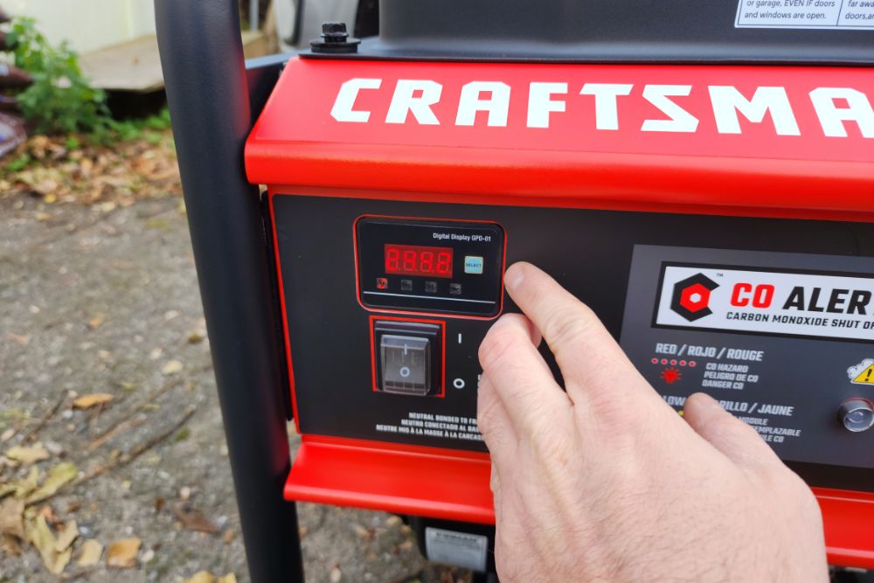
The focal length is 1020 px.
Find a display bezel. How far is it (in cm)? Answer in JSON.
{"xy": [430, 287], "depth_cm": 41.4}
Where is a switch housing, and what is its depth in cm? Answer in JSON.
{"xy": [408, 357], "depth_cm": 42.3}
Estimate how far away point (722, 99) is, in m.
0.38
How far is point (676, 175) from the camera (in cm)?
36.5
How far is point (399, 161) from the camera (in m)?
0.38
